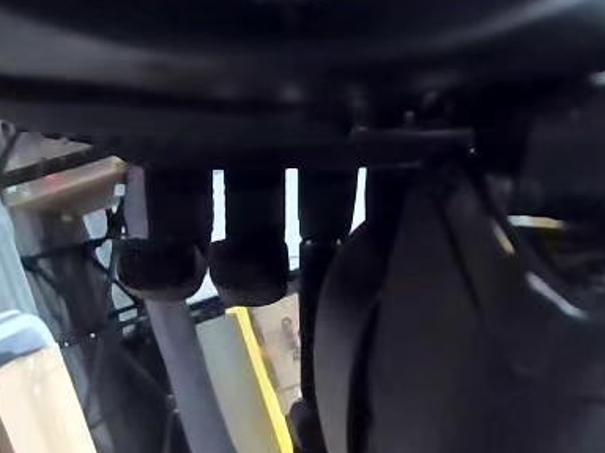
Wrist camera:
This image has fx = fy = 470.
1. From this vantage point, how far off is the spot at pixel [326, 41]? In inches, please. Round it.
2 inches
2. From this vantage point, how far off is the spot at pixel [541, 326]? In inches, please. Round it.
2 inches
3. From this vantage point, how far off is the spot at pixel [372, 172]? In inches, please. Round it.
3 inches
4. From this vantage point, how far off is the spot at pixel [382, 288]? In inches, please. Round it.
3 inches
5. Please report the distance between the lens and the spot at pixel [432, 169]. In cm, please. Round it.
6 centimeters
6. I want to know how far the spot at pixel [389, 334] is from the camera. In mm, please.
66 millimeters
